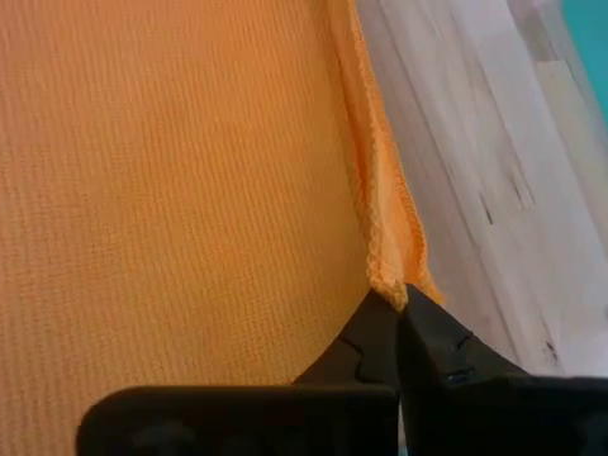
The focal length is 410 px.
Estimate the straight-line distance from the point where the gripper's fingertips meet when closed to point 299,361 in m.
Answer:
0.05

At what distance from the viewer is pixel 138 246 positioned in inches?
5.09

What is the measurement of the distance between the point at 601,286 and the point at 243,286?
0.21 meters

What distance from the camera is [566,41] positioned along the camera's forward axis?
25.6 centimetres

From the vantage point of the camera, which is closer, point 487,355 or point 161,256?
point 487,355

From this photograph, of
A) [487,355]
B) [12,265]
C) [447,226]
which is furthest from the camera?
[447,226]

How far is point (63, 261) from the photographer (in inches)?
4.81

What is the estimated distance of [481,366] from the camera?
0.199ft

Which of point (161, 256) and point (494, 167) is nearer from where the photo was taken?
point (161, 256)

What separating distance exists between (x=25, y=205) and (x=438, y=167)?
6.23 inches

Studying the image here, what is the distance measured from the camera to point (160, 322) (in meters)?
0.13

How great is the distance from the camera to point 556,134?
23.2 centimetres

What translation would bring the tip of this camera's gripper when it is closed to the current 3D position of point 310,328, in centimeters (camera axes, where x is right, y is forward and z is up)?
(-1.9, 3.4, -1.5)

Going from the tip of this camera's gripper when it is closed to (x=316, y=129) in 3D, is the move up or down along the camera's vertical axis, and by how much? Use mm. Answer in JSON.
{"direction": "up", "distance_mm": 57}

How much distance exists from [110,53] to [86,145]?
32 millimetres

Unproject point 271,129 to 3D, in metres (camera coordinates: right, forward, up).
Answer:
(-0.011, 0.152, 0.036)

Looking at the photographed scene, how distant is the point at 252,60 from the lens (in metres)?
0.15

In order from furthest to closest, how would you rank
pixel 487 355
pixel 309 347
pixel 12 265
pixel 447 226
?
1. pixel 447 226
2. pixel 309 347
3. pixel 12 265
4. pixel 487 355

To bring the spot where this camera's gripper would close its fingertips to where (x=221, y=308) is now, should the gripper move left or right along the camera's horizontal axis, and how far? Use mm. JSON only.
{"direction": "left", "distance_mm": 48}

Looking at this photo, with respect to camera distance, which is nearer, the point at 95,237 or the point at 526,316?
the point at 95,237

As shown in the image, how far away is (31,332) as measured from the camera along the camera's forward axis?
11.6 centimetres

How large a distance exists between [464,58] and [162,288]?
0.19 metres

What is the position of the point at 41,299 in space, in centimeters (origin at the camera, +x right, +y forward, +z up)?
(-7.1, 11.9, -2.0)

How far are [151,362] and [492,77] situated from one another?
0.21m

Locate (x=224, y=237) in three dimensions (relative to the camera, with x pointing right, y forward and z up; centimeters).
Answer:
(-2.6, 13.8, -0.3)

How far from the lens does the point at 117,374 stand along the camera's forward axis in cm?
12.1

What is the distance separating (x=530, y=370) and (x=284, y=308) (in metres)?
0.13
